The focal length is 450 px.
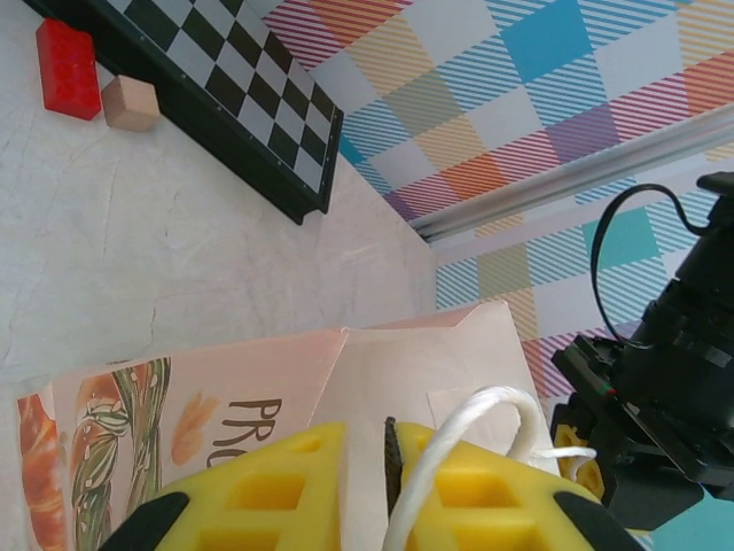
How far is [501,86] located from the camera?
0.607 meters

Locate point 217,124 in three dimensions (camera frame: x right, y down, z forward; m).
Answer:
(-0.134, -0.141, 0.417)

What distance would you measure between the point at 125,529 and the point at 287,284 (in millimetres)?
436

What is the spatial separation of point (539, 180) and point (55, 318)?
69.7cm

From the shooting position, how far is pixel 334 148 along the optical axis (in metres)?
0.561

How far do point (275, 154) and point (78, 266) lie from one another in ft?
0.722

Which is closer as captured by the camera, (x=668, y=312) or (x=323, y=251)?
(x=668, y=312)

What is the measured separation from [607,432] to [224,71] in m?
0.428

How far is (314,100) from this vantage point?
1.820 ft

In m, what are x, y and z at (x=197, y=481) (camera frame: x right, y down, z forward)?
(-0.025, 0.031, 0.067)

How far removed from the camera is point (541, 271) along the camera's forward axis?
0.702 metres

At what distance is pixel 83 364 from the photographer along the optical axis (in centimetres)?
30.1

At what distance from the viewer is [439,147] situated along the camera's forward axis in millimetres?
710

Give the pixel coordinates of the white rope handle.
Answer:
[479,410]

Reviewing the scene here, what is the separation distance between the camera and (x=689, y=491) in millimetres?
226

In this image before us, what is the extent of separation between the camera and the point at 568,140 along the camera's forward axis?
677 mm

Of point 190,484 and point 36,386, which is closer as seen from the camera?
point 190,484
